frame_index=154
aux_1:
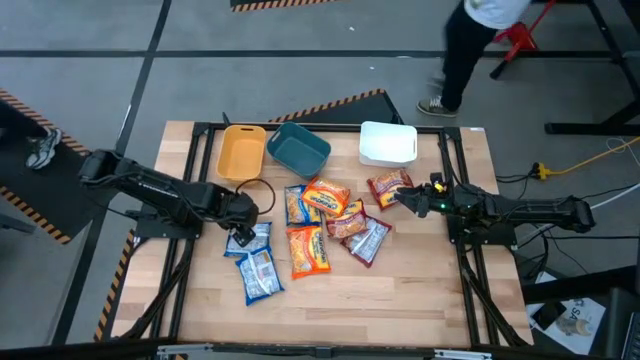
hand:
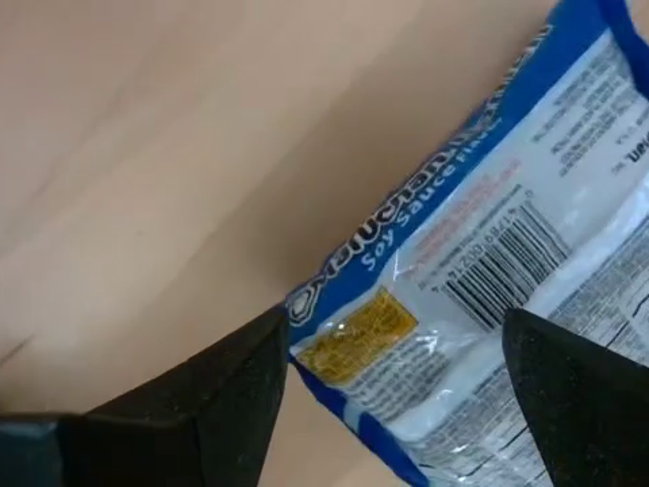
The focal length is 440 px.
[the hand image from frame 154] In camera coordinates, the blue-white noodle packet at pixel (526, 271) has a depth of 11 cm.
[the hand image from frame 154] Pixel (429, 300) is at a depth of 11 cm.
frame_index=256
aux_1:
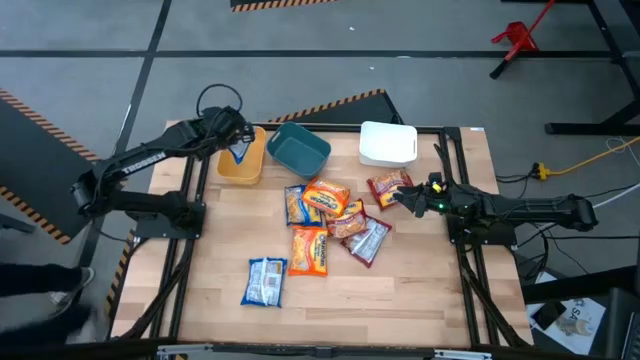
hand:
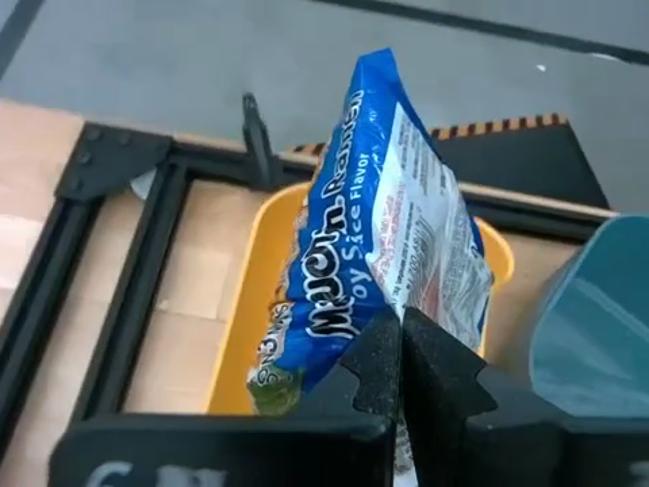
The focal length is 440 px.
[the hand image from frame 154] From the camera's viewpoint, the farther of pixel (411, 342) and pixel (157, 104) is pixel (157, 104).
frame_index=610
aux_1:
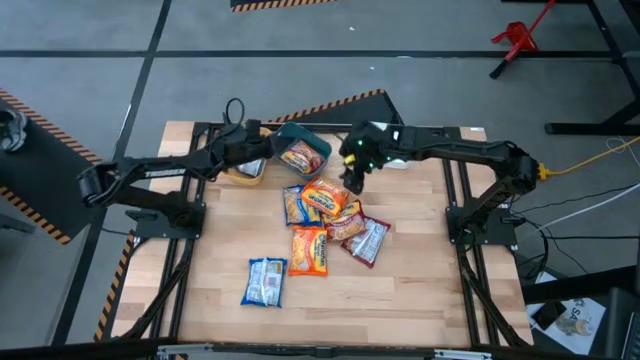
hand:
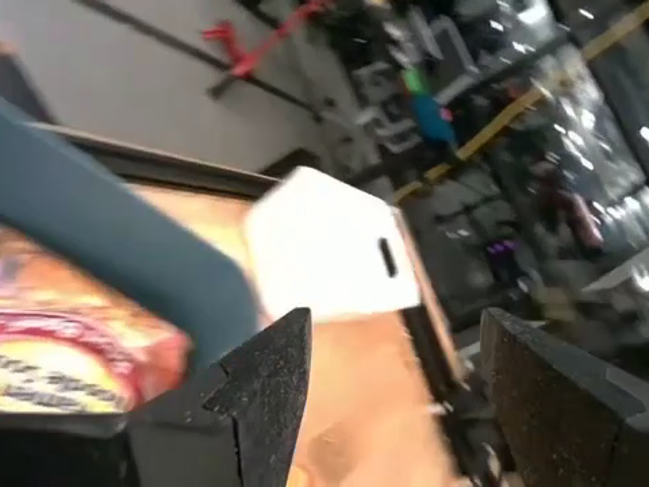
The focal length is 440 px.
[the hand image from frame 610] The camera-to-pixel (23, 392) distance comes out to 19 cm.
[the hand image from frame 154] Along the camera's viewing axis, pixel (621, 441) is 6 cm out.
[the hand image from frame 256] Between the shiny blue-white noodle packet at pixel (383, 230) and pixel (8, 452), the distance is 26 cm.
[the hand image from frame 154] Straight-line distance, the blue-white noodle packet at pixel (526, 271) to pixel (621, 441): 6 cm.
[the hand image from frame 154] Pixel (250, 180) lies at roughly 14 cm from the camera.
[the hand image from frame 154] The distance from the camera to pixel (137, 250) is 14 cm.
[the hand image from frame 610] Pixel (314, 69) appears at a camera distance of 323 cm.
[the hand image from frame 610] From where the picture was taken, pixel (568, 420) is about 7 cm away.
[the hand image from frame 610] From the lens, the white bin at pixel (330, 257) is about 38 cm away.
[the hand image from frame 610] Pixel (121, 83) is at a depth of 158 cm.
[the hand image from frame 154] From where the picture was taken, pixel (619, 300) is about 12 cm away.
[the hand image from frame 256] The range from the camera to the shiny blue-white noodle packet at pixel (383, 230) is 11 cm.
